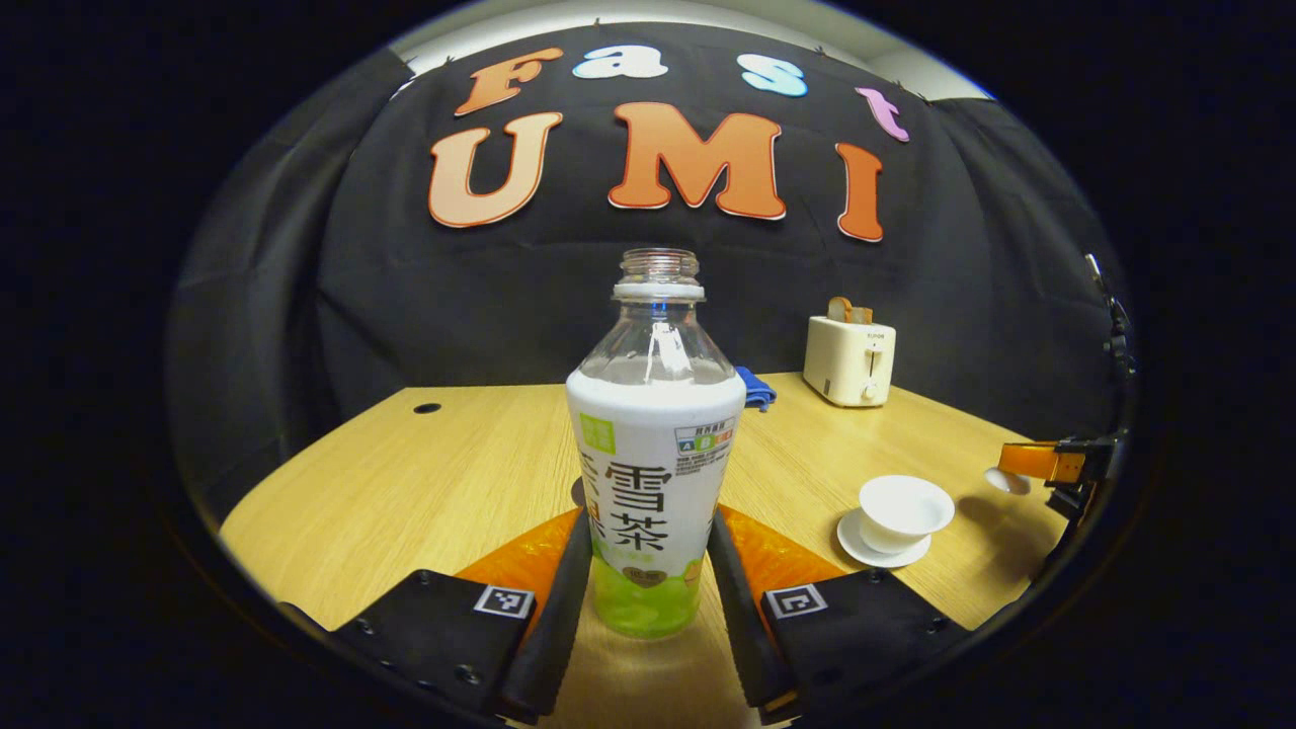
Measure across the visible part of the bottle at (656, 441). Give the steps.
Real size ≈ 4.7 cm
Endpoints: (579, 452), (735, 431)
Size in pixels = √((735 - 579)² + (452 - 431)²) = 157 px
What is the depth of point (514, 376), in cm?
60.9
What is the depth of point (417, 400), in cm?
51.6
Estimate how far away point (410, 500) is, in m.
0.232
